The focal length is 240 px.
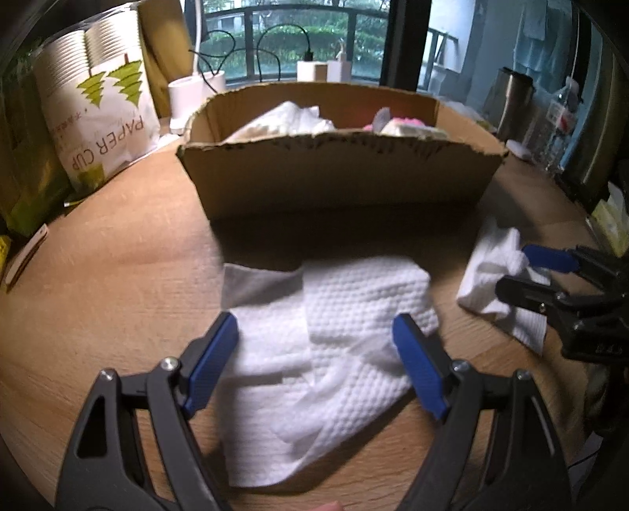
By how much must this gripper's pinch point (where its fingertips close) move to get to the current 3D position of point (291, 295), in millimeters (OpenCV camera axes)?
(-11, -12, 3)

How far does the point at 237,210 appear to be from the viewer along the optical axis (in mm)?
166

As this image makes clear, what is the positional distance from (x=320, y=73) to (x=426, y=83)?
7.036 feet

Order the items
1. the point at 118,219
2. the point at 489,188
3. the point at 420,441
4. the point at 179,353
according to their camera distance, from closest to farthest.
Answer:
1. the point at 420,441
2. the point at 179,353
3. the point at 118,219
4. the point at 489,188

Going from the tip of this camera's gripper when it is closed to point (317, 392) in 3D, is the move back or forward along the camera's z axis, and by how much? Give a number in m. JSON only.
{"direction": "back", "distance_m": 0.036}

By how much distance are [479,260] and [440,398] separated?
118 mm

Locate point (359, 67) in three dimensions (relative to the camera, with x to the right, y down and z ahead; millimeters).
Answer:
(404, -1593, 1577)

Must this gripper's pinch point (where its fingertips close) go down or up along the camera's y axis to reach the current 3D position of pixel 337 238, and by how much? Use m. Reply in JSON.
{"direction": "up", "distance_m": 0.045}

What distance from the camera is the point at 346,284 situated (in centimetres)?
13.2

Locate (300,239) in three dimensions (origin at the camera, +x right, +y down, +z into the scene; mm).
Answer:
(-8, -10, 162)

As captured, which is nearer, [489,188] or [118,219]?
[118,219]

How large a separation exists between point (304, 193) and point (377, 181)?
0.052 metres

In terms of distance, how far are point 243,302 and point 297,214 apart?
78 mm

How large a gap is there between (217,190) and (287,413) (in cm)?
13.5

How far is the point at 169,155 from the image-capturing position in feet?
0.780

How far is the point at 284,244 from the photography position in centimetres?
15.8

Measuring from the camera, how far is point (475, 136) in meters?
0.186

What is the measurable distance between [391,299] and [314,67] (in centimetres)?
30.9

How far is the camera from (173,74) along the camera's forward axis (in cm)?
26.9

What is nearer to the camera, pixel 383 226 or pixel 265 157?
pixel 265 157

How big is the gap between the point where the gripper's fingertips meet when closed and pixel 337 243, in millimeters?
55

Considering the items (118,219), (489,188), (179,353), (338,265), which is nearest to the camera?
(179,353)

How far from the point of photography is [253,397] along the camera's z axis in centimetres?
9.6

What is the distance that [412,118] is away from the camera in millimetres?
238

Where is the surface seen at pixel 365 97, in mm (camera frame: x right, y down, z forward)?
(57, -169, 217)

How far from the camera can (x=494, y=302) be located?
125 mm

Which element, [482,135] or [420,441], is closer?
[420,441]
